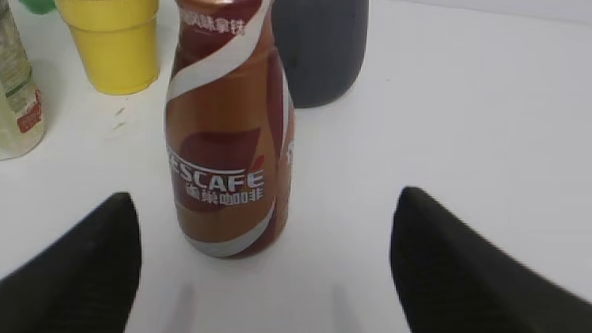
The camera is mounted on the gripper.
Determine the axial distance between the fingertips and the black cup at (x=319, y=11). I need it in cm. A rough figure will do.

About 17 cm.

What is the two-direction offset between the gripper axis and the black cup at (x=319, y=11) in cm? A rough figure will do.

You'd go 3 cm right and 2 cm up.

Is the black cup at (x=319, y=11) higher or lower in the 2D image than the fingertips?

The black cup at (x=319, y=11) is higher in the 2D image.

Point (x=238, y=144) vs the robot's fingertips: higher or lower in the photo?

Point (x=238, y=144) is higher in the photo.

